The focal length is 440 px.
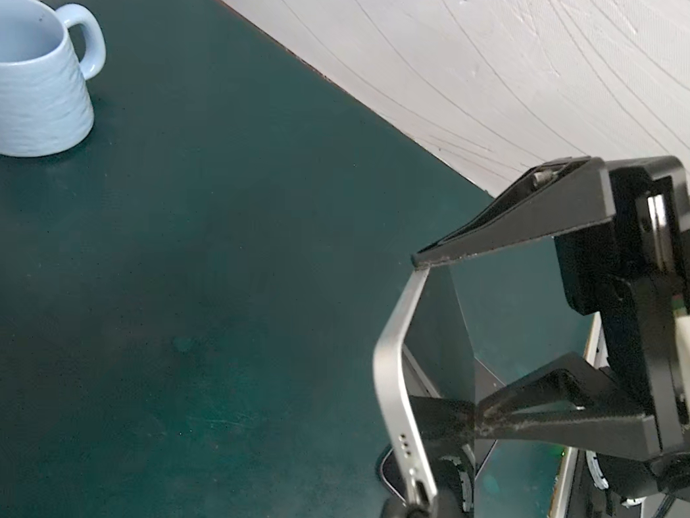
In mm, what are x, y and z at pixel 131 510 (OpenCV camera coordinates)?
(-135, 154, 306)

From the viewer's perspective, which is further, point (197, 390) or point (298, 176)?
point (298, 176)

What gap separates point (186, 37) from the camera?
1.916ft

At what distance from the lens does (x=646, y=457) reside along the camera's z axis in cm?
16.8

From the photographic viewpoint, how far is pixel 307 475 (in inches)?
13.36

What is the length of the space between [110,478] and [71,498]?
22 mm

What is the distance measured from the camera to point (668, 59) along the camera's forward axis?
43.2 centimetres

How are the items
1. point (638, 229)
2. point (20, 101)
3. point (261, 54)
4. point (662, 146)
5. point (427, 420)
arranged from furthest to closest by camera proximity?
point (261, 54) > point (662, 146) > point (20, 101) > point (638, 229) > point (427, 420)

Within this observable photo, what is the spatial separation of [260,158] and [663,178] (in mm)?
419

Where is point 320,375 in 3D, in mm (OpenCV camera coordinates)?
(-19, 94, 384)

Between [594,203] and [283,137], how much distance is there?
42.9 centimetres

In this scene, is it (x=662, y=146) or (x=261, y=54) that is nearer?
(x=662, y=146)

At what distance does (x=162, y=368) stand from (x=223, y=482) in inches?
3.71

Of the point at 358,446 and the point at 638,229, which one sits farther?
the point at 358,446

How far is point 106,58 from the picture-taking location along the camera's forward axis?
1.730ft

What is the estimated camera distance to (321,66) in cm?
68.9

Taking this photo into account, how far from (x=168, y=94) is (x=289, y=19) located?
0.790ft

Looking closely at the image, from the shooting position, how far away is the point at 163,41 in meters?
0.57

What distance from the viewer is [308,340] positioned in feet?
1.31

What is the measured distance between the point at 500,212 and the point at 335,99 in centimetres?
46.5

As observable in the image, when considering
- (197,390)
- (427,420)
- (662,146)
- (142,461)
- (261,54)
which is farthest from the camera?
(261,54)

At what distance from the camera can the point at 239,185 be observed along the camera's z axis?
480 millimetres

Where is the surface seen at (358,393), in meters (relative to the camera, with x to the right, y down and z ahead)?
(0.015, 0.110, 0.384)
